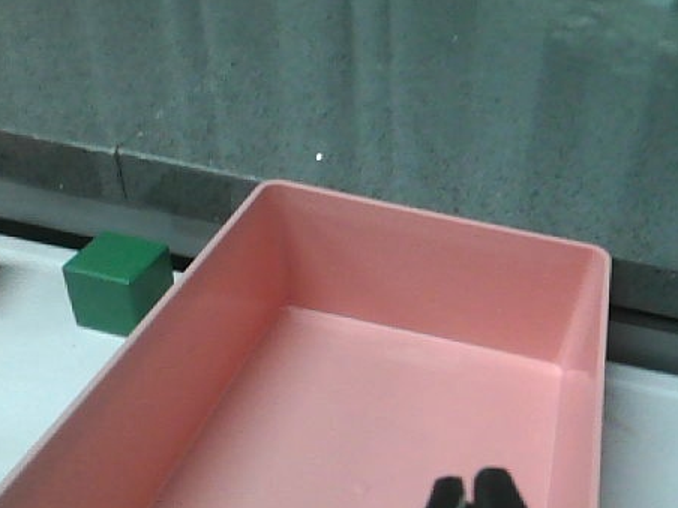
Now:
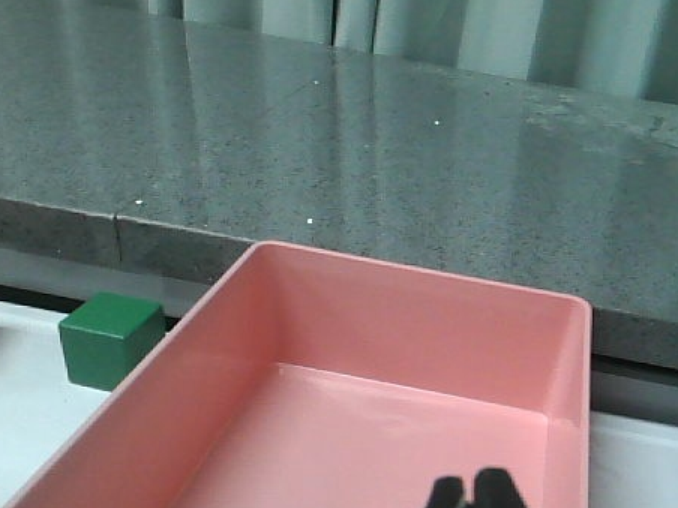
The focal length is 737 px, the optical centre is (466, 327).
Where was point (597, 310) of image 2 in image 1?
[617, 261]
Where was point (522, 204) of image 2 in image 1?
[543, 137]
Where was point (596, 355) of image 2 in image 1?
[614, 307]
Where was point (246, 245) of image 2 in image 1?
[253, 184]
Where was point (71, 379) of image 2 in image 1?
[78, 323]
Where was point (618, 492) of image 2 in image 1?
[631, 447]
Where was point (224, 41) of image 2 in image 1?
out of view
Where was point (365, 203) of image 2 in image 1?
[377, 135]
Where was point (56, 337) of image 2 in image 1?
[61, 279]
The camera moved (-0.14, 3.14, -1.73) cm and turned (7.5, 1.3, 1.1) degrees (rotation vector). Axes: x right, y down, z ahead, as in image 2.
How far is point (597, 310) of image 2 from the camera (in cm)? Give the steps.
In image 1: (617, 261)
Lens distortion: small
Without the rotation = (617, 261) rotated by (-7.5, -1.3, -1.1) degrees = (599, 355)
Shift in y = 355 - 310 = 45 px
Pixels from centre = 355 - 327 = 28 px
Depth = (focal length * move down - pixels from centre * move ahead) / shift = (737 * 3.14 - 28 * (-1.73)) / 45 = (2314.18 - (-48.44)) / 45 = 2362.62 / 45 = 52.5 cm
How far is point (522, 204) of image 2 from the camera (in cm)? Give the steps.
In image 1: (543, 137)
Lens distortion: small
Without the rotation = (543, 137) rotated by (-7.5, -1.3, -1.1) degrees = (522, 236)
Shift in y = 236 - 204 = 32 px
Pixels from centre = 236 - 327 = -91 px
Depth = (focal length * move down - pixels from centre * move ahead) / shift = (737 * 3.14 - (-91) * (-1.73)) / 32 = (2314.18 - 157.43) / 32 = 2156.75 / 32 = 67.4 cm
